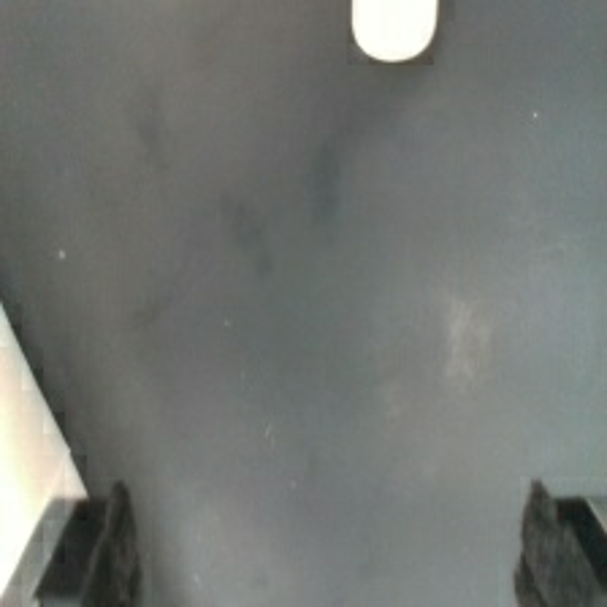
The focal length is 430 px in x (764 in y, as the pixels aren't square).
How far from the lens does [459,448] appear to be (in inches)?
6.17

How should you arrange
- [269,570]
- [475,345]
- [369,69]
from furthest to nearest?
[269,570], [475,345], [369,69]

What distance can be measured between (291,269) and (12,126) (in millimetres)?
88

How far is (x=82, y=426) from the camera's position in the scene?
153 millimetres

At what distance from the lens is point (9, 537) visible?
0.419 ft

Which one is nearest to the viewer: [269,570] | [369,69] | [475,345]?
[369,69]

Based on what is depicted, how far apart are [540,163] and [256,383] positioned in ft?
0.329

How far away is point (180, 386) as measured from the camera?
150mm

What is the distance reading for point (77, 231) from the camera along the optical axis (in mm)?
137

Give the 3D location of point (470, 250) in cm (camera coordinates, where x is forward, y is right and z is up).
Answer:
(14.0, 5.3, 0.9)

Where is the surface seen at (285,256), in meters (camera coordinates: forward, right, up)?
(0.139, -0.007, 0.008)

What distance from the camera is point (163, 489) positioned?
0.159 meters

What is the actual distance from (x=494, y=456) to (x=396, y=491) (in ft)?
0.119

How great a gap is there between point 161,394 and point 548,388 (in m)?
0.136

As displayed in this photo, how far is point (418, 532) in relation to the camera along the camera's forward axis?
0.165 metres

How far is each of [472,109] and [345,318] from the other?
0.054m

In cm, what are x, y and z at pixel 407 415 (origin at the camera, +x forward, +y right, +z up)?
(15.3, 3.6, -2.4)

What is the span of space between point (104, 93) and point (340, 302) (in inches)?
3.18

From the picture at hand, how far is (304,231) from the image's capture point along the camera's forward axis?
0.137m

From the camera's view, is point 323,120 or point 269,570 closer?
point 323,120

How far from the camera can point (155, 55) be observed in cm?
12.5

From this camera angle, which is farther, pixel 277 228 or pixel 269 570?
pixel 269 570
